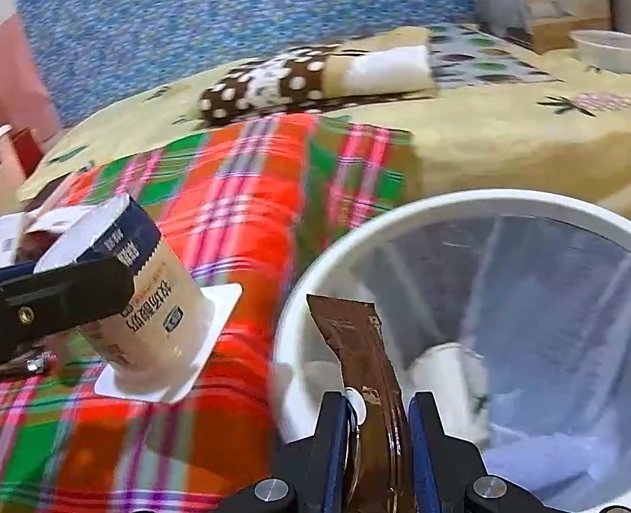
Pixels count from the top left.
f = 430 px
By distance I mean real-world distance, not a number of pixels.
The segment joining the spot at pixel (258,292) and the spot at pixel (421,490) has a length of 19.5cm.
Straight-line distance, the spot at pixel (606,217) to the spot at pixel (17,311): 31.1cm.
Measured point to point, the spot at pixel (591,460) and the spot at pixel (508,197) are 21.1cm apart.
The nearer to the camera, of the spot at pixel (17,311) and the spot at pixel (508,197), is the spot at pixel (17,311).
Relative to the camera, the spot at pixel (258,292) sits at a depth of 26.8cm.
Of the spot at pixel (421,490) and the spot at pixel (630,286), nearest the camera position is the spot at pixel (421,490).
